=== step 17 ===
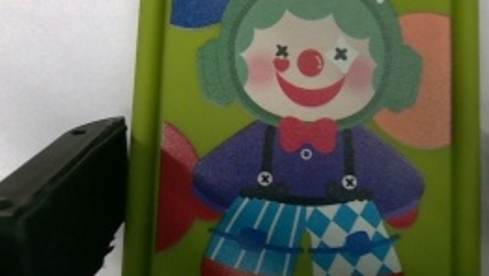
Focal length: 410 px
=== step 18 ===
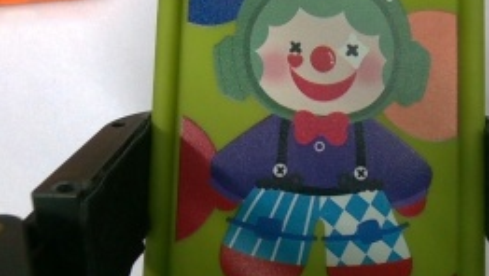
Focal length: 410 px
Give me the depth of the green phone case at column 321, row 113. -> 3.1 inches.
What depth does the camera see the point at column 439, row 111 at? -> 3.0 inches.
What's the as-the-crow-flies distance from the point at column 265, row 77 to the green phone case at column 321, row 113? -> 0.5 inches.
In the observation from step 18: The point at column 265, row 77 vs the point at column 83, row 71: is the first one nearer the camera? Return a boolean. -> True
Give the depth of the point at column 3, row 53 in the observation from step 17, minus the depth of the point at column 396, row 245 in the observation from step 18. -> 1.1 inches.
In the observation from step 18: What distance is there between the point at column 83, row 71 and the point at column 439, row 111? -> 4.8 inches.
